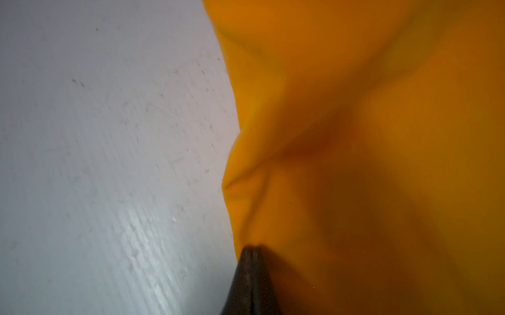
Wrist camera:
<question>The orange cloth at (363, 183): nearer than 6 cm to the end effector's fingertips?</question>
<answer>Nope.</answer>
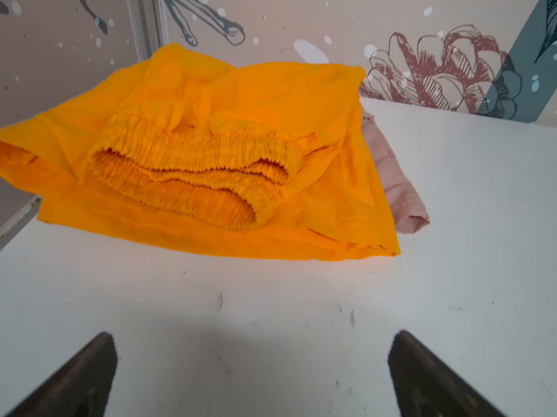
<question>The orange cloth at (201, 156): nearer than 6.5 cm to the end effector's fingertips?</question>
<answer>Nope.</answer>
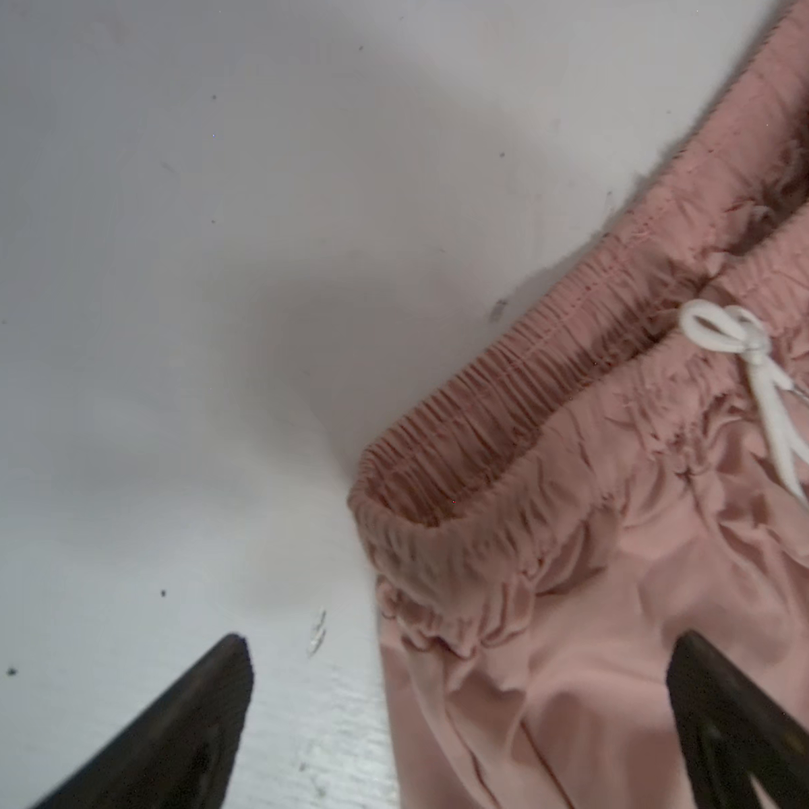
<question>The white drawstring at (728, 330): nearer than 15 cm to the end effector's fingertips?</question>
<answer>Yep.</answer>
